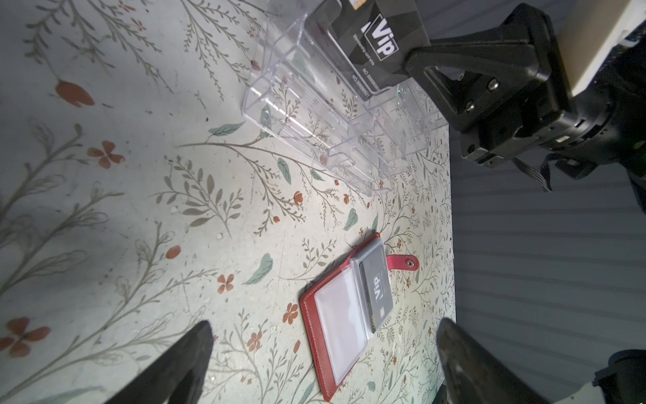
> Would you say the red card holder at (x=407, y=263) is left or right of the gripper?
Right
> From where this photo was taken, how far away is the red card holder at (x=407, y=263)? Round it.
Around 12 inches
